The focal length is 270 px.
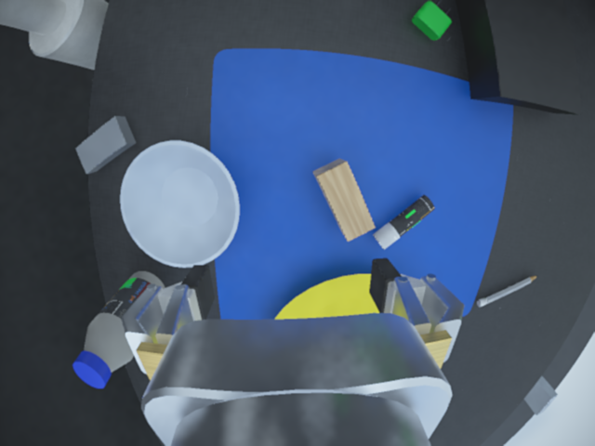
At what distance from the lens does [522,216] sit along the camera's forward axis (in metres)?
0.270

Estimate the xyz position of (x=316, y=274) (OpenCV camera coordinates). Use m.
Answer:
(0.019, 0.052, 0.271)

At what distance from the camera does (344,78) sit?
0.213 metres

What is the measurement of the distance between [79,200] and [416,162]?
65.7 centimetres

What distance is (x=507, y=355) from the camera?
361 mm

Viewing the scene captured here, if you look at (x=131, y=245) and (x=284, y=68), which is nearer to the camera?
(x=284, y=68)

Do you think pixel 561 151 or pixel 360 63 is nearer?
pixel 360 63

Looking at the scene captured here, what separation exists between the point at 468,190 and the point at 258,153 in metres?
0.220

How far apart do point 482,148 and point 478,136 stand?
1.4 centimetres

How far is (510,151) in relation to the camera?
24.2 cm

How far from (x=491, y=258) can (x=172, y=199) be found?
0.373 meters

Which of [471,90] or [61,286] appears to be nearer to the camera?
[471,90]

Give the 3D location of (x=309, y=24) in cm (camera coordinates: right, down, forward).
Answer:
(1.0, -17.5, 19.6)

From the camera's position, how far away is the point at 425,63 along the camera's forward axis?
0.210 m

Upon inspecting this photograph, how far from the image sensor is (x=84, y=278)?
1.674 feet

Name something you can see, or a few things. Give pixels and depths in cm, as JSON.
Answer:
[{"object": "block", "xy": [344, 199], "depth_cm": 21.9}, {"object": "bowl", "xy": [179, 203], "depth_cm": 23.5}, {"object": "battery", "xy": [403, 221], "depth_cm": 24.1}, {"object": "bottle", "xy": [110, 334], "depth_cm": 16.9}, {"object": "charger", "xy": [431, 19], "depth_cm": 18.2}, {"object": "pencil", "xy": [505, 291], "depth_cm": 29.6}]

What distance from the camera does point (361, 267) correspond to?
0.892 feet

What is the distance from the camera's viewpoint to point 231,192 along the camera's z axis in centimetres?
21.7
